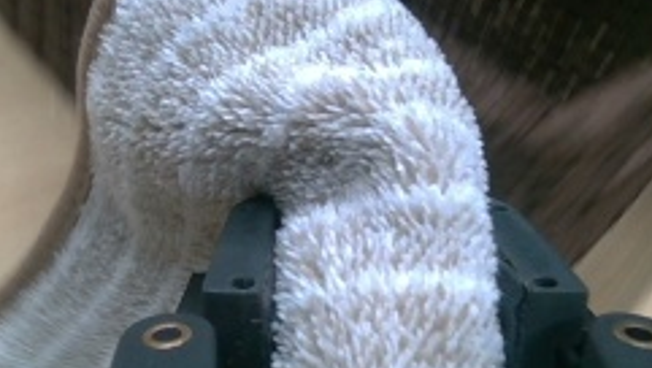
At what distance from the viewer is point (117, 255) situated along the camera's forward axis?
0.144 m

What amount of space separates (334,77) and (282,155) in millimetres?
15

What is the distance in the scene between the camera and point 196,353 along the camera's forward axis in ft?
0.221

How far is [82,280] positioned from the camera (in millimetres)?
149

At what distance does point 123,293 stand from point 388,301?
8.5 centimetres

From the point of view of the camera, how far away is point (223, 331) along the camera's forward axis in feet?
0.247

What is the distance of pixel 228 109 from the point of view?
0.314 ft

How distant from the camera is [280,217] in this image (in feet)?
0.312

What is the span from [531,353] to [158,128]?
7.2cm

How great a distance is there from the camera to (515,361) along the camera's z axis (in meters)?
0.079

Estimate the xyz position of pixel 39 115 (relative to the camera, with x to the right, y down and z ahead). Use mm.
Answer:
(-133, -32, 269)

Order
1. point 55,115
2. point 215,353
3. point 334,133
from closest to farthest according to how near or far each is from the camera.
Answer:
point 215,353, point 334,133, point 55,115

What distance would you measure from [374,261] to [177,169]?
0.043 m

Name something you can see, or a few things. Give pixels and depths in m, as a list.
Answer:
- fluffy white sock (331,142): 0.090 m

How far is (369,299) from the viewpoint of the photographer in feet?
0.255

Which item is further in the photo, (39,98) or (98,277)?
(39,98)

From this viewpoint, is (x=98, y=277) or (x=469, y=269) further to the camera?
(x=98, y=277)

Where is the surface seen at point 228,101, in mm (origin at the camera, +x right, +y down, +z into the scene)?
(-16, -13, 96)
